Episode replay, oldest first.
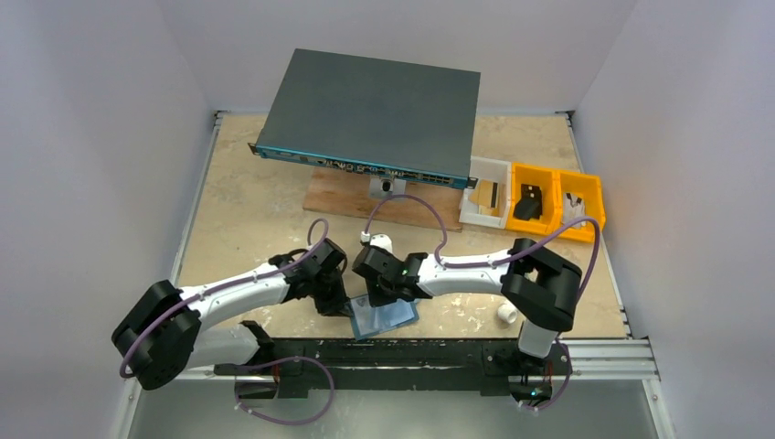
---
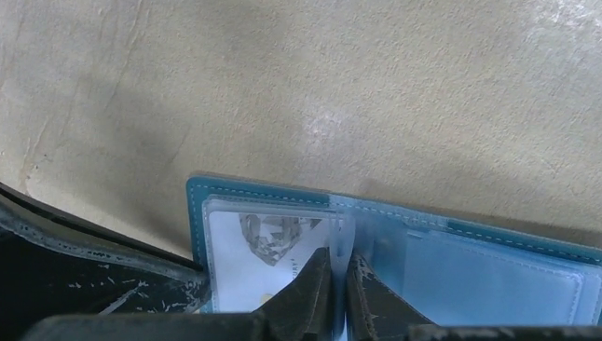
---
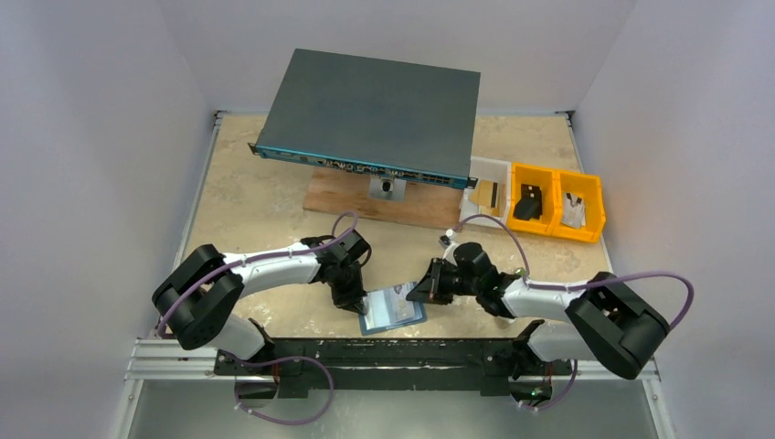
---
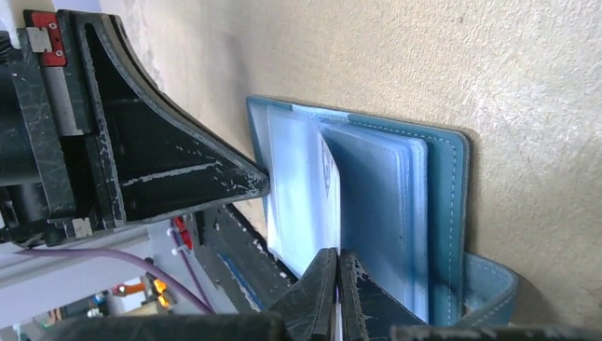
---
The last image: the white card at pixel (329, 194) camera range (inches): 6.9
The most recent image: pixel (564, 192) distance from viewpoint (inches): 3.8
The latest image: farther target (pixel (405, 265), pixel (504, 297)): pixel (405, 265)
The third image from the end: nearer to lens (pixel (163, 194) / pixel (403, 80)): pixel (403, 80)
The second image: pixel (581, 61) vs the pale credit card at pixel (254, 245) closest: pixel (581, 61)
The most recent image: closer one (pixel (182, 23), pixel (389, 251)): pixel (389, 251)
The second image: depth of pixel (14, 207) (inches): 3.8
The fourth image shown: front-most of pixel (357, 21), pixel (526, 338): pixel (526, 338)
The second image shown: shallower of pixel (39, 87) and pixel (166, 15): pixel (166, 15)
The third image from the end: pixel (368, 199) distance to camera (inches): 5.5
